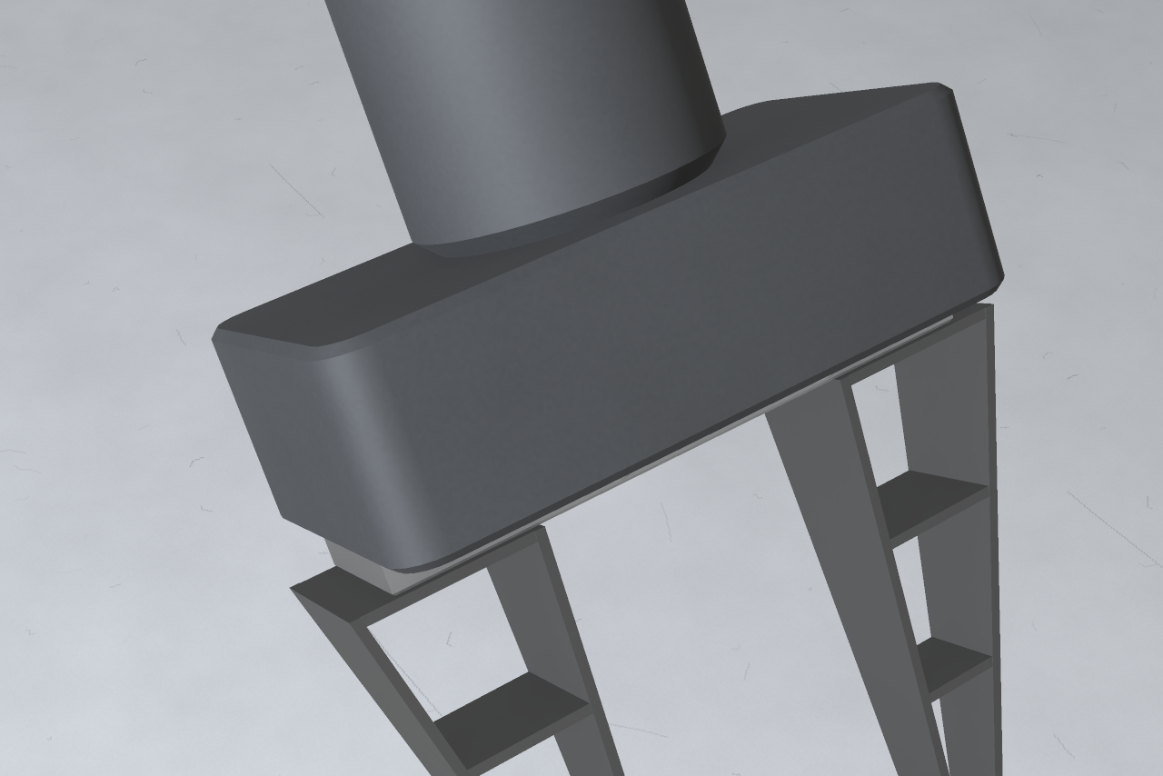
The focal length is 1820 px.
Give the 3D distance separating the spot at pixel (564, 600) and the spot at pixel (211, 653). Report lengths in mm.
I'd say 354mm.
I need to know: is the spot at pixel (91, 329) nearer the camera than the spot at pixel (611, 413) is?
No
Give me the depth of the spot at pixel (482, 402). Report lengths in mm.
Estimated at 224mm.
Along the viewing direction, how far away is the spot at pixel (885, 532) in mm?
Its depth is about 274mm.
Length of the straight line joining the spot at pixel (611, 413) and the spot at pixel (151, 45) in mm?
Just about 631mm.
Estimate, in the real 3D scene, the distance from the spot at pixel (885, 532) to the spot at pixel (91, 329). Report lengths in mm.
Close to 471mm.
